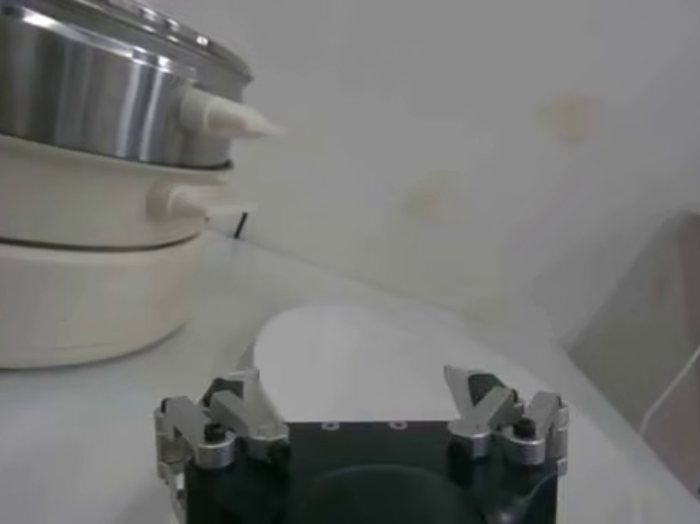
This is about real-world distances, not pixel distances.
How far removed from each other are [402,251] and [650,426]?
1.573 feet

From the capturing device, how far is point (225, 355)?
0.392 meters

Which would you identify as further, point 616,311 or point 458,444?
point 616,311

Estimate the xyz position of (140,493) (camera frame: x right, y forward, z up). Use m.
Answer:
(-0.109, 0.236, -0.120)

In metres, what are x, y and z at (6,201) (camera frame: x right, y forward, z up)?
(-0.183, 0.241, 0.032)

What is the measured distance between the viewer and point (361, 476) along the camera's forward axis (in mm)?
135

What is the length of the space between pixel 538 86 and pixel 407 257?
30.1 centimetres

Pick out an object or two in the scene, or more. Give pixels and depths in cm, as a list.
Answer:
- white plate (342,349): 44.2 cm

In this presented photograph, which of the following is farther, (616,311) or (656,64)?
(616,311)

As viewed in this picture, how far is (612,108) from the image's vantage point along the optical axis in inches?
26.24

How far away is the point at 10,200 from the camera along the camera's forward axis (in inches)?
9.53

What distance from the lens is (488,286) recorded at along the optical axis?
28.82 inches

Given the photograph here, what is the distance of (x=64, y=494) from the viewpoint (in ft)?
0.724

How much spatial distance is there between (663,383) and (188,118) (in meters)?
0.802

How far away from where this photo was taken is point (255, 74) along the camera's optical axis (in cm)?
68.0

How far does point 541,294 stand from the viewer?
731 millimetres

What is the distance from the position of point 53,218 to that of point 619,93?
705mm
